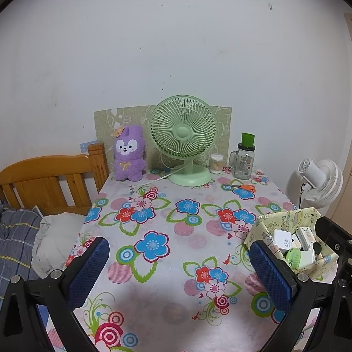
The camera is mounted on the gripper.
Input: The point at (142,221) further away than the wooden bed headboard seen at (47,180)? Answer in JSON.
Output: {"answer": false}
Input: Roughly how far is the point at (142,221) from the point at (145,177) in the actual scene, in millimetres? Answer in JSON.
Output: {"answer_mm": 275}
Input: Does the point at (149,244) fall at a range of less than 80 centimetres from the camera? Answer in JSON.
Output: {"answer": true}
